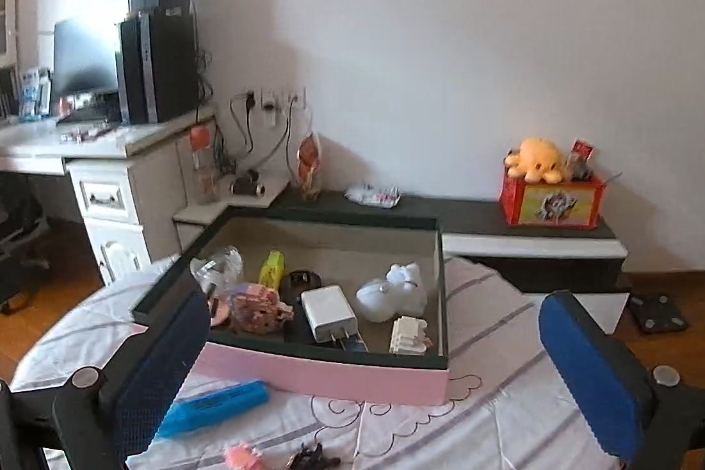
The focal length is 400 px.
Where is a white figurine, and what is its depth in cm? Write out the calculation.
Pixel: (391, 293)
Edges: (356, 298), (424, 288)
Size in the image = sqrt((424 - 356)^2 + (298 - 288)^2) = 69 px
Real size ≈ 6.6 cm
Depth = focal length * real size / size in the image = 400 * 6.6 / 69 = 38.3 cm
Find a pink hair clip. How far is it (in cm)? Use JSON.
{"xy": [246, 461], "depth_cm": 21.0}
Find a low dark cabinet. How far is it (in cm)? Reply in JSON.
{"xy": [474, 223], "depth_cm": 122.6}
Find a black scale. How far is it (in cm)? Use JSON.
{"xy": [657, 310], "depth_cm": 125.7}
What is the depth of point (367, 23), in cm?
126.0
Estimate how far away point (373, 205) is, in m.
1.339
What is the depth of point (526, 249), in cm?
107.6
